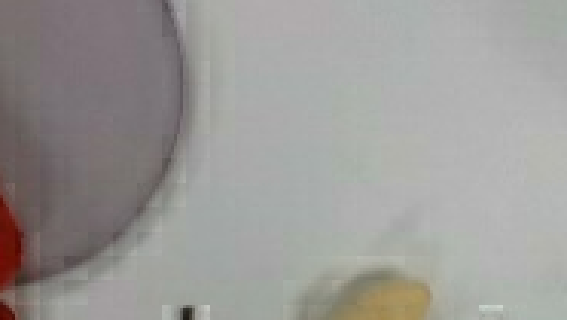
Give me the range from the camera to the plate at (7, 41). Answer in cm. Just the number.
54.0
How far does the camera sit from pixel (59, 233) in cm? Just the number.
54.2
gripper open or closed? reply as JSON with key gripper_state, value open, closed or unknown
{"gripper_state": "unknown"}
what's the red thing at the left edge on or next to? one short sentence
It's at the lower part of the greyish-purple round plate, either on it or right beside it.
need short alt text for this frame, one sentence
A blurry view of a pale surface with part of a greyish-purple round plate, a bit of something red at the left edge and a yellow object at the bottom.
